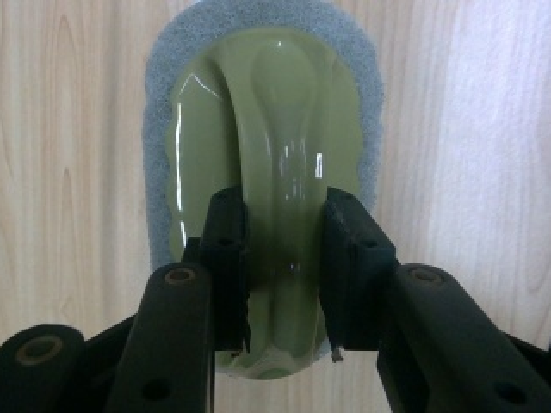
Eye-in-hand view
* **green scrubber (x, y):** 269,155
* **Distance (the light wooden table seen at 11,172, point 393,293):** 28.0 centimeters.
